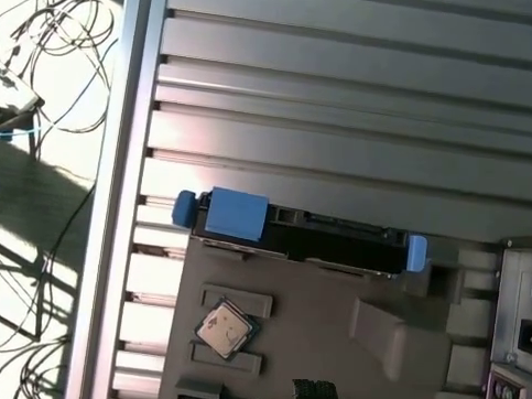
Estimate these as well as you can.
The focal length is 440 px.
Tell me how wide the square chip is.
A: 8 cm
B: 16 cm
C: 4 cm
C
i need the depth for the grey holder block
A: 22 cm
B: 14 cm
A
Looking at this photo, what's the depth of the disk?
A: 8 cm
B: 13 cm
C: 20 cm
C
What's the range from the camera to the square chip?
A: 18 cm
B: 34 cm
B
